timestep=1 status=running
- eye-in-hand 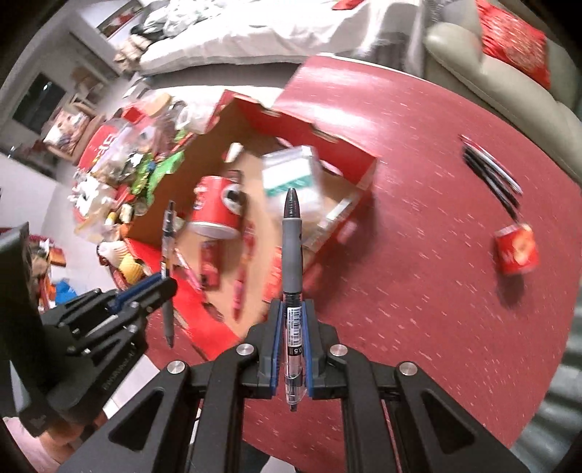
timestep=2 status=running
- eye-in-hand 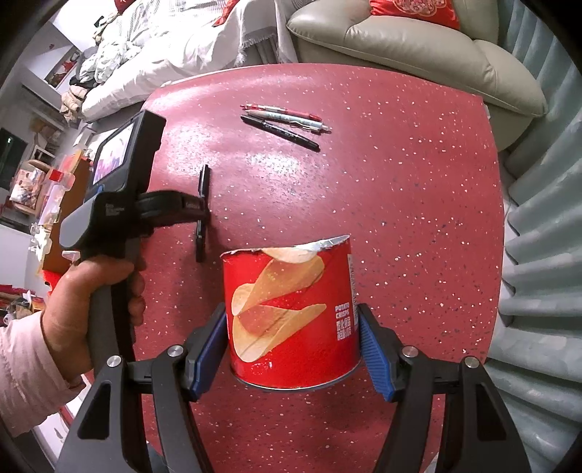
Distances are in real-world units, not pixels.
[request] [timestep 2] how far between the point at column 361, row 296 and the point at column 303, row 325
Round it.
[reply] Roughly 0.16 m.
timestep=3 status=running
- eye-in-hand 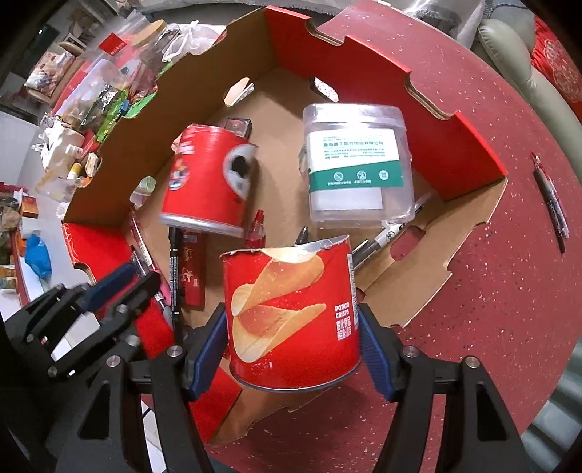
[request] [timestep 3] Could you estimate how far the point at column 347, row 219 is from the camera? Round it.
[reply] 0.12 m.
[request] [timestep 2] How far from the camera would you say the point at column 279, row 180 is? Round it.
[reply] 0.26 m, roughly.
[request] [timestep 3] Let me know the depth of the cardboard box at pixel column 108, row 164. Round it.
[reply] Depth: 0.14 m.
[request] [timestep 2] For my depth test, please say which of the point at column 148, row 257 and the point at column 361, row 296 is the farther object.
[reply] The point at column 148, row 257, I'd say.
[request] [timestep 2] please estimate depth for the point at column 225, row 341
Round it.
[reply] The point at column 225, row 341 sits about 0.10 m away.
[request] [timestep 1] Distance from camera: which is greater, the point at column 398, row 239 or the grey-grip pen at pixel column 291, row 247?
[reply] The point at column 398, row 239, it's more distant.
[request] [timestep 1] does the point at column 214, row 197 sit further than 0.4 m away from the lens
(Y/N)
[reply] N.
